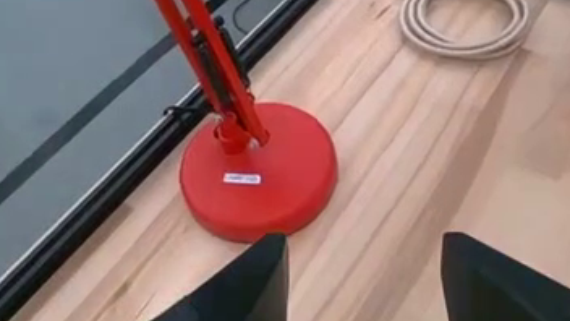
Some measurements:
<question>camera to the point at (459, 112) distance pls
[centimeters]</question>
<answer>In this image, the depth of the point at (459, 112) is roughly 52.3 cm.</answer>
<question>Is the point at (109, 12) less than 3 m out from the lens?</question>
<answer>Yes.</answer>
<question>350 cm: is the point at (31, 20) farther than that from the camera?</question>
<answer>No.</answer>
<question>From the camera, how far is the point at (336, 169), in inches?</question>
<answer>From where the picture was taken, the point at (336, 169) is about 19.2 in away.</answer>
